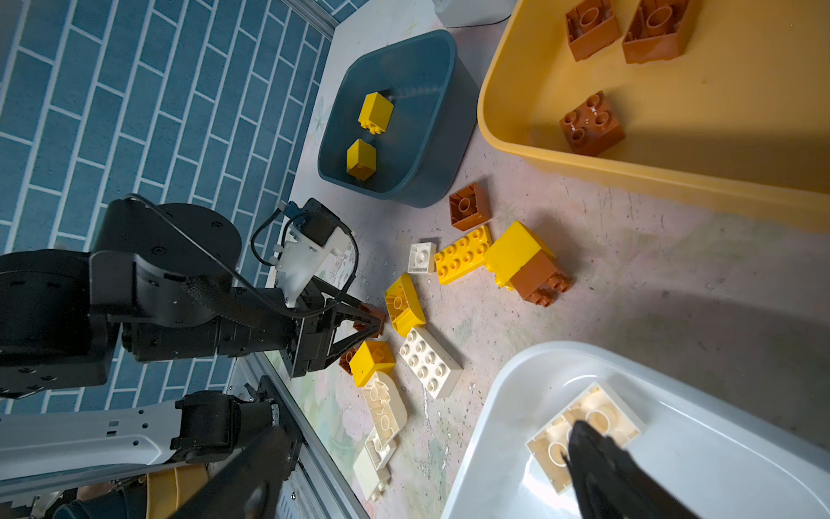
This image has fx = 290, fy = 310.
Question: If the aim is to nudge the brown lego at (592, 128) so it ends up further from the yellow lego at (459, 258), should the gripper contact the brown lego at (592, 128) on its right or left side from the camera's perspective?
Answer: left

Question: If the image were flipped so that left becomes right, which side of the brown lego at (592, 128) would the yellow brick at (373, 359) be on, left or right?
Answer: right

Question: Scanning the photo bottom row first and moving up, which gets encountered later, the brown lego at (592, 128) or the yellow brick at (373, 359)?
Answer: the brown lego

